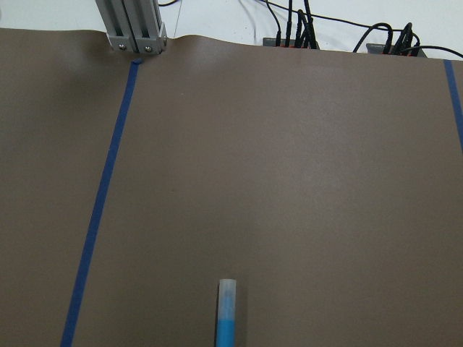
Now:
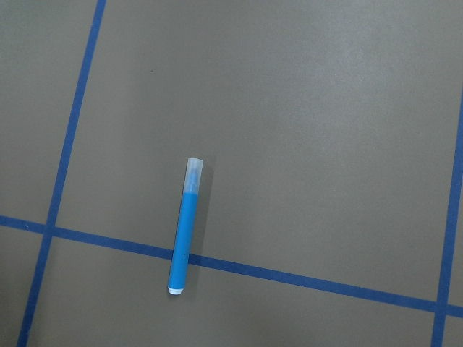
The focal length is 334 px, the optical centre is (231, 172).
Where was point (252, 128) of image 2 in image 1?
[280, 240]
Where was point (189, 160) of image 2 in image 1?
[222, 281]
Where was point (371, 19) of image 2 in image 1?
[371, 132]
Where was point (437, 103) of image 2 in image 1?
[448, 201]
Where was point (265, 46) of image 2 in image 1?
[280, 160]
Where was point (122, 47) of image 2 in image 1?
[140, 169]
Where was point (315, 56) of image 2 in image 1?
[329, 167]
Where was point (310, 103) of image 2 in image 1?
[333, 210]
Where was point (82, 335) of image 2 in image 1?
out of view
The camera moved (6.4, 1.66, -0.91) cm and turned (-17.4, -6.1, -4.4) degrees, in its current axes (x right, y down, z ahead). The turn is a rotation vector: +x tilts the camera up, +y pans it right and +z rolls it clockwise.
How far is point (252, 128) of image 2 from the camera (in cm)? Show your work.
Match in image 1: (280, 240)
Lens distortion: small
With the camera's turn undone = (280, 240) rotated by (17.4, 6.1, 4.4) degrees = (315, 143)
Shift in x = 315 - 252 = 63 px
Pixels from centre = 315 - 231 = 84 px
Depth = (focal length × move right - pixels from centre × move ahead) / shift = (334 × 6.4 - 84 × (-0.91)) / 63 = (2137.6 - (-76.44)) / 63 = 2214.04 / 63 = 35.1 cm
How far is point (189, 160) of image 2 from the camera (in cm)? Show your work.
Match in image 1: (222, 281)
Lens distortion: small
With the camera's turn undone = (222, 281) rotated by (17.4, 6.1, 4.4) degrees = (253, 176)
Shift in x = 253 - 189 = 64 px
Pixels from centre = 253 - 231 = 22 px
Depth = (focal length × move right - pixels from centre × move ahead) / shift = (334 × 6.4 - 22 × (-0.91)) / 64 = (2137.6 - (-20.02)) / 64 = 2157.62 / 64 = 33.7 cm
